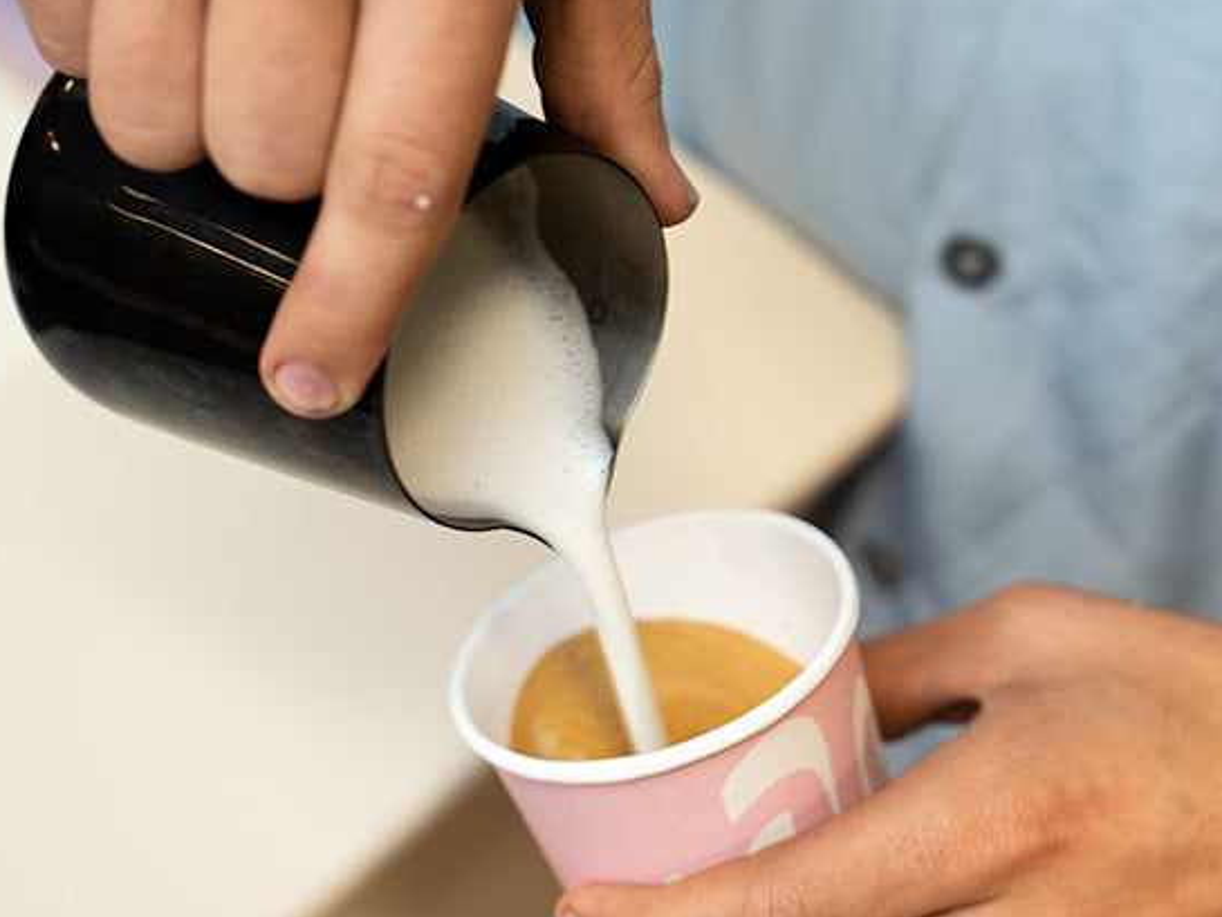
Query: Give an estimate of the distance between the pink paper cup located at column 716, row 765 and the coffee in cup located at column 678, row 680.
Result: 3.1 inches
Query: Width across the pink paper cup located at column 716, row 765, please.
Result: 3.0 inches
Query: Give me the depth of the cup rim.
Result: 19.4 inches
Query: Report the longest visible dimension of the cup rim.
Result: 3.0 inches
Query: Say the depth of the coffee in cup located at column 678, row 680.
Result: 22.7 inches
